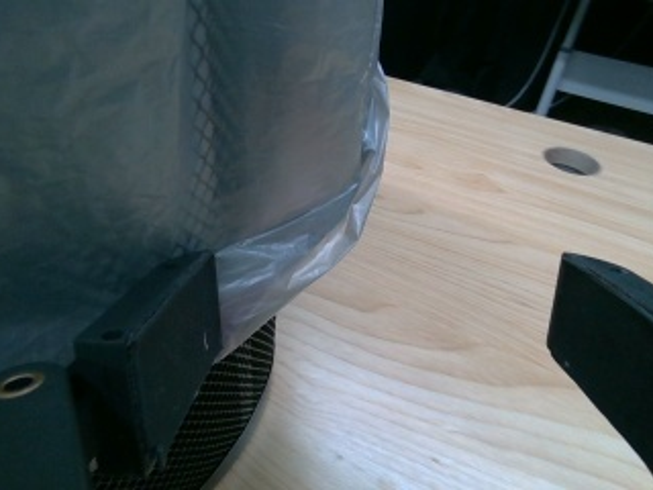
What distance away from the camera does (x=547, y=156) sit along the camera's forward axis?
0.394 m

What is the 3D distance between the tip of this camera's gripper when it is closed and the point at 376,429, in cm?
11.2

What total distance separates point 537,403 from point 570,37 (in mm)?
1667

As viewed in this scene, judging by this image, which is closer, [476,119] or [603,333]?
[603,333]

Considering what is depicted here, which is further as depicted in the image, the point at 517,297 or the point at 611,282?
the point at 517,297

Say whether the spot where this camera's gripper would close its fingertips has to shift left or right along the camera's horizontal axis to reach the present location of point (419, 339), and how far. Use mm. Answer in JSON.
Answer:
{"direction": "right", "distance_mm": 36}

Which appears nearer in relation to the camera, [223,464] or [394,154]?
[223,464]

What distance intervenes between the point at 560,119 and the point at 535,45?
13.28 inches

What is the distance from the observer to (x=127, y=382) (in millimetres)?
63

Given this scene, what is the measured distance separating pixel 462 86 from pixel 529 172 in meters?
1.887

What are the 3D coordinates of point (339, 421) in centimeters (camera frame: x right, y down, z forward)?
(0.6, 7.8, 19.7)

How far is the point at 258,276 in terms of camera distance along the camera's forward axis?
109 mm

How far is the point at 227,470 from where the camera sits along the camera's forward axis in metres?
0.180

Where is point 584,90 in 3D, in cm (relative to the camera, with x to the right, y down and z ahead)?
(92.6, -55.3, 154.5)

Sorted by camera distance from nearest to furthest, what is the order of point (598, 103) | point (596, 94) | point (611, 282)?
point (611, 282)
point (596, 94)
point (598, 103)

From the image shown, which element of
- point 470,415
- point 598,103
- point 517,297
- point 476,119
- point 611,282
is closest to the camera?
point 611,282

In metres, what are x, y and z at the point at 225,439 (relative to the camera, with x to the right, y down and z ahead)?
(-0.040, 0.078, 0.179)

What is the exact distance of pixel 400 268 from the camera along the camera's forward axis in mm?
273

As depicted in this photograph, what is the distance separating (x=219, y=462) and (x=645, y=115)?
2.054 m

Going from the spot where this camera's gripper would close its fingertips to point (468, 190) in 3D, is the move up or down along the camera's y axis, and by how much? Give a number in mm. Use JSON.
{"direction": "up", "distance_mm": 49}

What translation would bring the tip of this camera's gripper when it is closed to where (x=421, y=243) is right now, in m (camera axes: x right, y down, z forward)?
(0.050, -0.007, 0.180)

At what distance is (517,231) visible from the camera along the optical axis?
30.7 centimetres

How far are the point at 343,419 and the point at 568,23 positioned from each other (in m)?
1.900

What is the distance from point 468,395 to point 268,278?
14.2cm

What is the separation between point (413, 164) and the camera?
369mm

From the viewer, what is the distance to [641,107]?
1462mm

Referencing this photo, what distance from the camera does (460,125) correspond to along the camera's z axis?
430 mm
